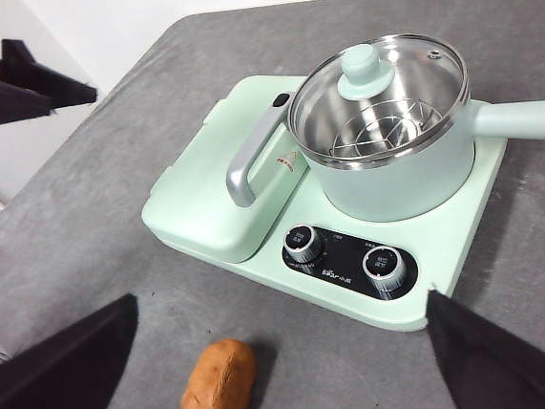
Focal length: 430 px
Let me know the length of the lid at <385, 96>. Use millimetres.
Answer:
152 mm.
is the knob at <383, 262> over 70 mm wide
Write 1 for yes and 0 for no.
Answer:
0
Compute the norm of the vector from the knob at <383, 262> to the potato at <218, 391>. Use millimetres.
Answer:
182 mm.
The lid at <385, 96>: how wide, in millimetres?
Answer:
99 mm.
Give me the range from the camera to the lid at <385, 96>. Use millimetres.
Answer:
378 mm.
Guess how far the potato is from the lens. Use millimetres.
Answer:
377 mm.
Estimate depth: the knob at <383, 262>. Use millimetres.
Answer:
361 mm.
